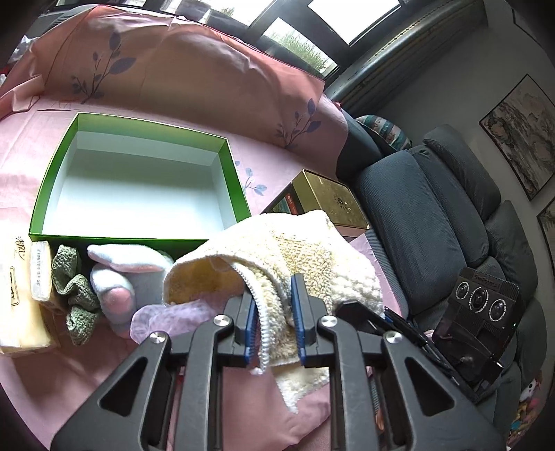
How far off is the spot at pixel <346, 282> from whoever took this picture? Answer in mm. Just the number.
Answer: 129
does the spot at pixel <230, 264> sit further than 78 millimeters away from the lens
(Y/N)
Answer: Y.
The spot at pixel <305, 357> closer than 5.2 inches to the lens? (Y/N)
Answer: Y.
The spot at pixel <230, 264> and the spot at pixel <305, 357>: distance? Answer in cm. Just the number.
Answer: 6.4
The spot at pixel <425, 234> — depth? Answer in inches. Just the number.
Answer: 29.1
